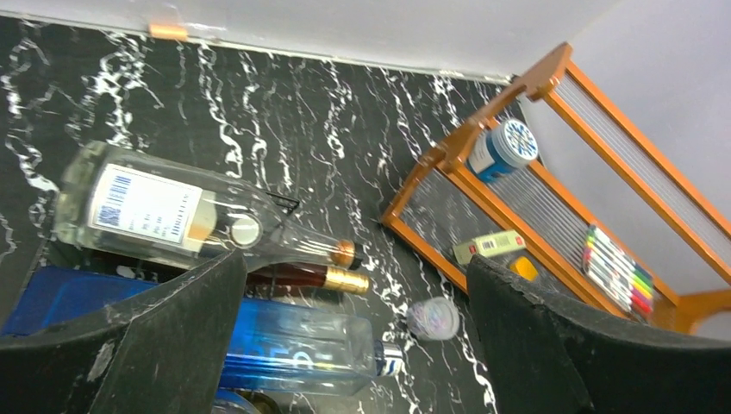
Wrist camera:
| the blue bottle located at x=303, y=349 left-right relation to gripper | Left |
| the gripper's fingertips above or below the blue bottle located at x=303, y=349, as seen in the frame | Above |
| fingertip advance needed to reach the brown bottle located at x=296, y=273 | 0.151 meters |
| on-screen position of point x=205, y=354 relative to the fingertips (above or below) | Below |
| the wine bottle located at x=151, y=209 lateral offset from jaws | Left: 0.155 meters |
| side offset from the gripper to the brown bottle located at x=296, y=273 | Left: 0.075 meters |
